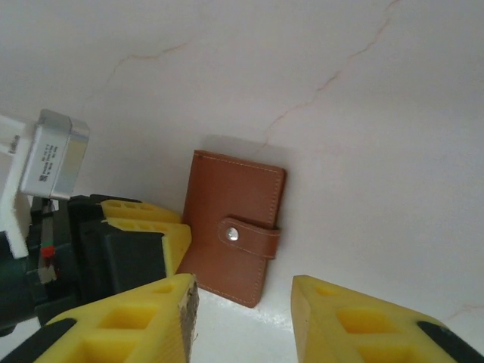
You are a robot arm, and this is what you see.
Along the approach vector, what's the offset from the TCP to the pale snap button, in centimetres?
10.6 cm
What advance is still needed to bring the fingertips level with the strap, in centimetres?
9.8 cm
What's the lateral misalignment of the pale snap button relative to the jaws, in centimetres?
0.8 cm left
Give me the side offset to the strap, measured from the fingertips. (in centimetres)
0.7 cm right
